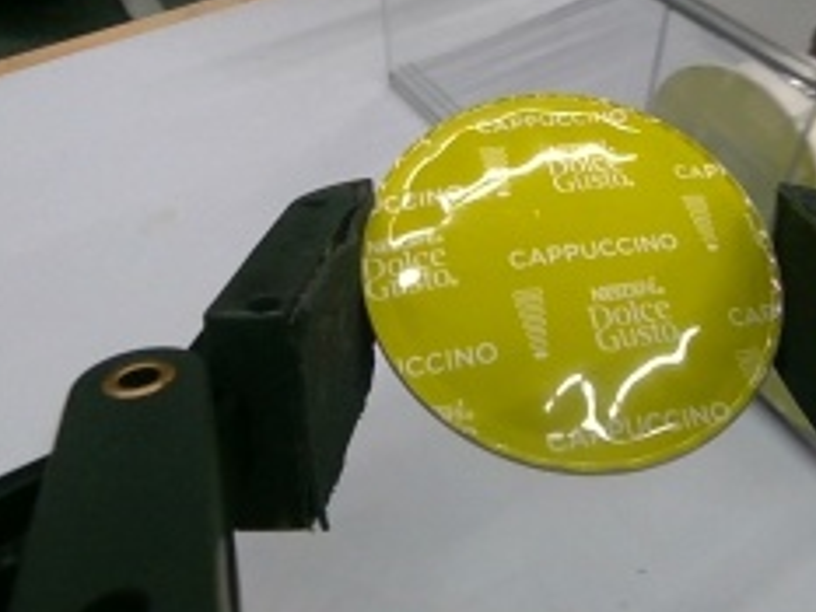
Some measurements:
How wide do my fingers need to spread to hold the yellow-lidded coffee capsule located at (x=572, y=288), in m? 0.05
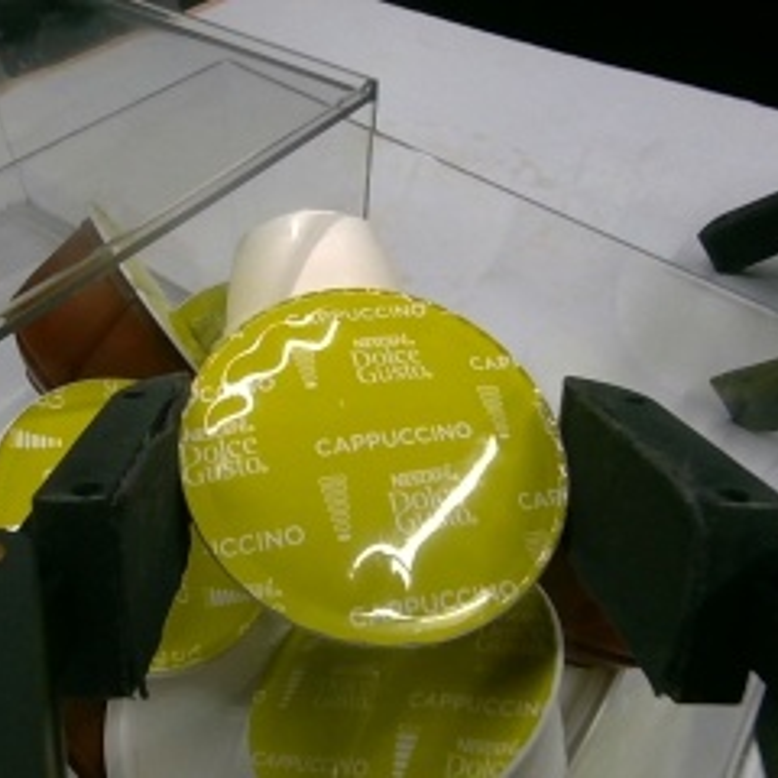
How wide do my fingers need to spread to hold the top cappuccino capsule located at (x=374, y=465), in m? 0.05
